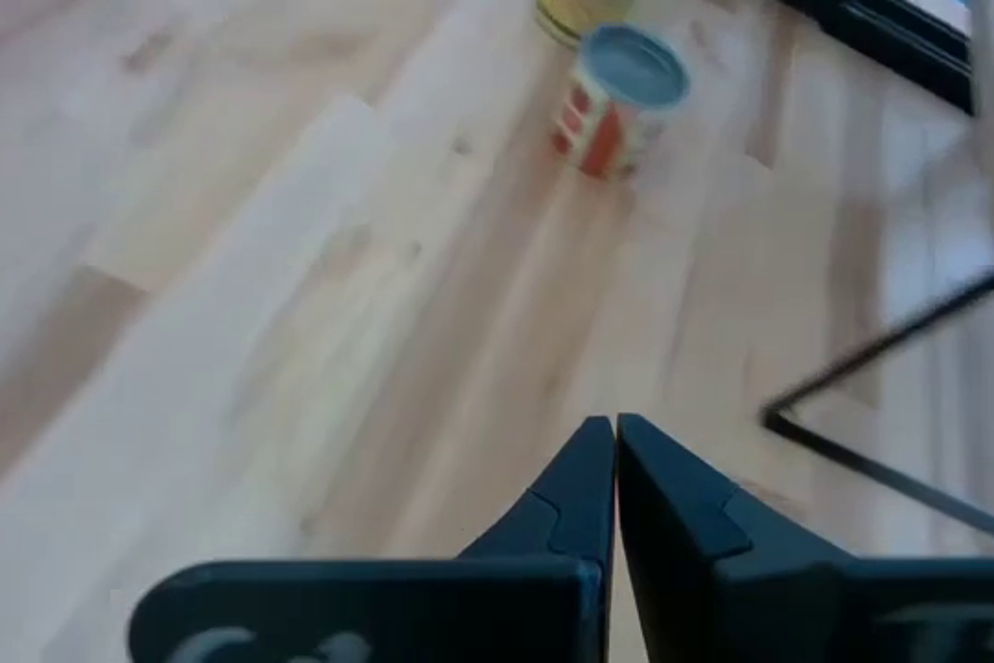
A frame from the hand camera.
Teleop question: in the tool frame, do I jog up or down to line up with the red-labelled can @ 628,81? up
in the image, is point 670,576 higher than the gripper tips no
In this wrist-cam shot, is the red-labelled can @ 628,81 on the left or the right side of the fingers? right
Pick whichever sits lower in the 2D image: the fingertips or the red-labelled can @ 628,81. the fingertips
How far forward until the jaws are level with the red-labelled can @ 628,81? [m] 0.244
